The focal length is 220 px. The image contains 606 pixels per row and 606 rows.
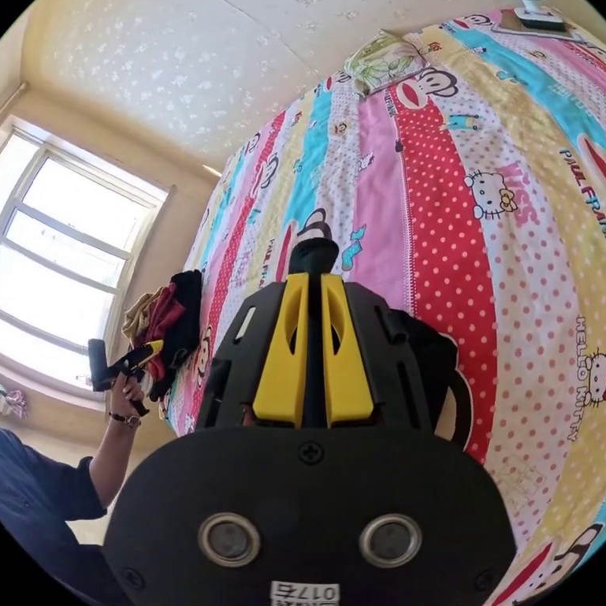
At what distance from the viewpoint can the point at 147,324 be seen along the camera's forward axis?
630 millimetres

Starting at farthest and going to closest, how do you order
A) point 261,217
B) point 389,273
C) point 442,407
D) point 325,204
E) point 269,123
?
point 269,123 > point 261,217 > point 325,204 > point 389,273 > point 442,407

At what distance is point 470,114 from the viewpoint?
226 millimetres

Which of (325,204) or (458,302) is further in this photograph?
(325,204)

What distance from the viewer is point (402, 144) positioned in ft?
1.051

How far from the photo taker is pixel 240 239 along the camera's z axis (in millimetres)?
650

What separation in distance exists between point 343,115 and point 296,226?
0.403 m

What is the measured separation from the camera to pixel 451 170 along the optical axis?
238 mm

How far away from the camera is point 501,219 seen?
0.181 m

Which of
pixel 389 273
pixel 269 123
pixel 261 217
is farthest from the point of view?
pixel 269 123

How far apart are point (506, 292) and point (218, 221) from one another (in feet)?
3.340

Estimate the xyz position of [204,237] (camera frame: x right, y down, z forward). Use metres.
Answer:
(-0.481, -0.309, 0.979)

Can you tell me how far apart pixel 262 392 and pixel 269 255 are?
1.527 ft

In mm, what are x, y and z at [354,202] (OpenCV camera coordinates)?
(94, -182, 372)

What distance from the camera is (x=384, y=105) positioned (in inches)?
15.30

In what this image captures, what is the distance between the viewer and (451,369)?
202 mm

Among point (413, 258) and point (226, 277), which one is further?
point (226, 277)

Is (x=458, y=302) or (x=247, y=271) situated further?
(x=247, y=271)

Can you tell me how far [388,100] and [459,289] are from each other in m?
0.522

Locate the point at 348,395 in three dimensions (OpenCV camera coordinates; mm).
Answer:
(14, 29, 65)

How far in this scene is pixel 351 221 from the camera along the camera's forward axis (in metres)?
0.365

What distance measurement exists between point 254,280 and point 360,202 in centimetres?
30.3

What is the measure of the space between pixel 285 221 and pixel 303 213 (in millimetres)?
59
